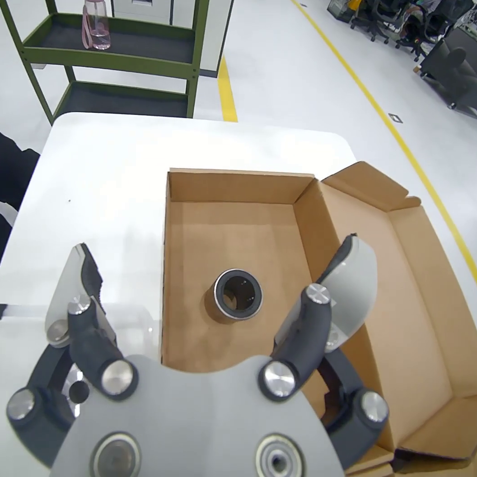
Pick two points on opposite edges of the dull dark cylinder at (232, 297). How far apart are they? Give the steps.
Physical span ≈ 4.9 cm
Opposite edges: (227, 270), (238, 321)
Span in pixels = √((238 - 227)² + (321 - 270)²) = 52 px
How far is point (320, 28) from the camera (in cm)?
237.9
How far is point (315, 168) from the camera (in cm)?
40.5
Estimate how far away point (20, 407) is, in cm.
6.1
